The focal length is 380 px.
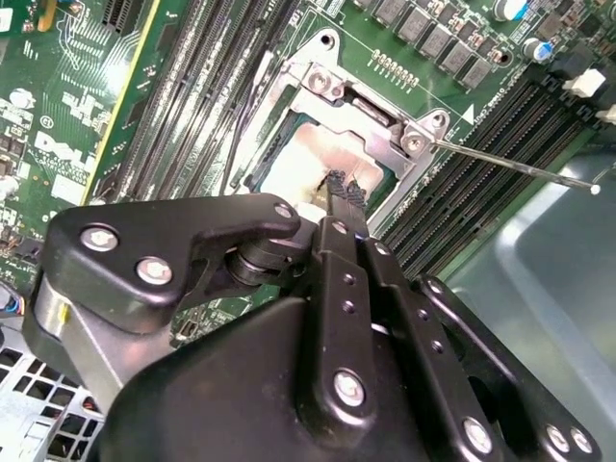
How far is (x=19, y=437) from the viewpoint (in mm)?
209

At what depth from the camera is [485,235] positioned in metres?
0.188

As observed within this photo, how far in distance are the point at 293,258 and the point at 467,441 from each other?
0.211ft

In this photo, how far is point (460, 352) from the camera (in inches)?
4.06

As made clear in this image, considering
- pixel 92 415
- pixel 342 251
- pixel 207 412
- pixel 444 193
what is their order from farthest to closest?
pixel 92 415
pixel 444 193
pixel 342 251
pixel 207 412

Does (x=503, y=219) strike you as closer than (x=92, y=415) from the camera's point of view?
Yes

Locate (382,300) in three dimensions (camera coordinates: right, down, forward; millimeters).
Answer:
(20, 19, 101)

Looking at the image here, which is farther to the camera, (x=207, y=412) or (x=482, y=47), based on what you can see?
(x=482, y=47)

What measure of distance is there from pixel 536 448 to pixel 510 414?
0.011 m

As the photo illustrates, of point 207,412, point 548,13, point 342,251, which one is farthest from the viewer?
point 548,13

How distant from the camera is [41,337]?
7.6 centimetres

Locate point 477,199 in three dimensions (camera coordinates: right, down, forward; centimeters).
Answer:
(7.8, -1.3, 17.4)

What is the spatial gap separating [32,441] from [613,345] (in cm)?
28.0

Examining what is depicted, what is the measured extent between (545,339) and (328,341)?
4.64 inches

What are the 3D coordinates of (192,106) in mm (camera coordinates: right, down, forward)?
(-45, -49, 152)

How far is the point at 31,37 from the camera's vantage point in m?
0.141

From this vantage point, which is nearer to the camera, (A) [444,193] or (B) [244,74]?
(B) [244,74]

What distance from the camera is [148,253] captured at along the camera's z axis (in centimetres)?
7.2

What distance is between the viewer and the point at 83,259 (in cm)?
6.4

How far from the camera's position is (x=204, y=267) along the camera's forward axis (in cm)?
9.6

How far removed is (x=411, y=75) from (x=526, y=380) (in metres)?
0.113

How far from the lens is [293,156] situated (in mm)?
159

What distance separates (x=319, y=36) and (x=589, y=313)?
14.1 centimetres
